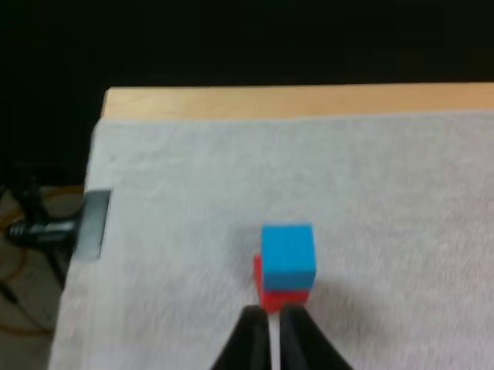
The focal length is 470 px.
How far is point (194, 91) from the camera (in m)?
0.54
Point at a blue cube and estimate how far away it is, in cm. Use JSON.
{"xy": [287, 244], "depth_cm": 35.5}
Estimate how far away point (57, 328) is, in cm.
40.2
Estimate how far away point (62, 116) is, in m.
0.92
